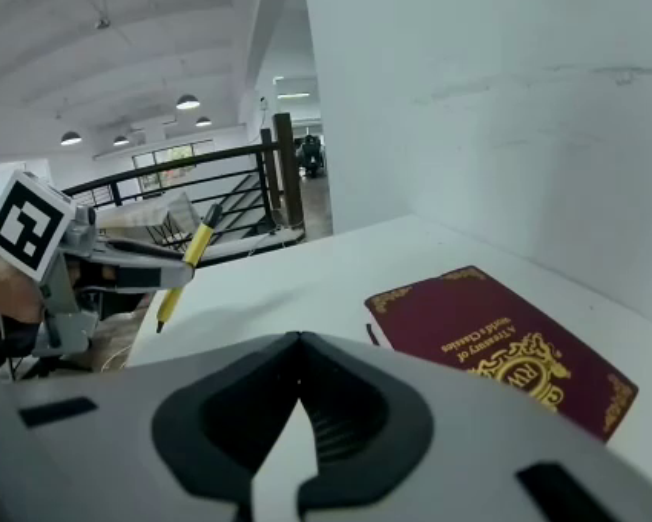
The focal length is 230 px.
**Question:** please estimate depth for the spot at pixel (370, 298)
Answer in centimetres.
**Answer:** 25 centimetres.

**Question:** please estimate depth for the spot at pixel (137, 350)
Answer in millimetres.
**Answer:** 252 millimetres.

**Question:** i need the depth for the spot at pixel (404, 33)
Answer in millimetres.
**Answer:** 373 millimetres.

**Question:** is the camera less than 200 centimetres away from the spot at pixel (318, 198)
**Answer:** Nope.

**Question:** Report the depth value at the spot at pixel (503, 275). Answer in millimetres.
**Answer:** 323 millimetres.

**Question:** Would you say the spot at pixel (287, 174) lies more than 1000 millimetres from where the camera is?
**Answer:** Yep.

